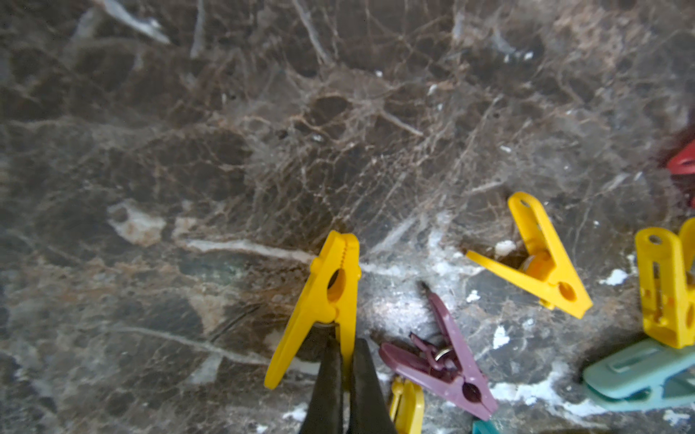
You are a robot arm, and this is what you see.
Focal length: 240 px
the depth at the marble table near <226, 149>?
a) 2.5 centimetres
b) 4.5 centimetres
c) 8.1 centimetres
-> c
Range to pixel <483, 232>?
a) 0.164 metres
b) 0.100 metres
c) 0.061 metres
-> b
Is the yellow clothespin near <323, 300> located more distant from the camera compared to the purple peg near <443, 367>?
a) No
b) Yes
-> a
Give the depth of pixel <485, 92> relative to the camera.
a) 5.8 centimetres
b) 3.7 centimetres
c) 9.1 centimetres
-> c
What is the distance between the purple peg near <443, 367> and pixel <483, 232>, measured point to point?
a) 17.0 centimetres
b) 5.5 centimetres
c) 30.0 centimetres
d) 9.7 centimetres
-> b
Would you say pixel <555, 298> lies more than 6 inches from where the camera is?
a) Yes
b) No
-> b
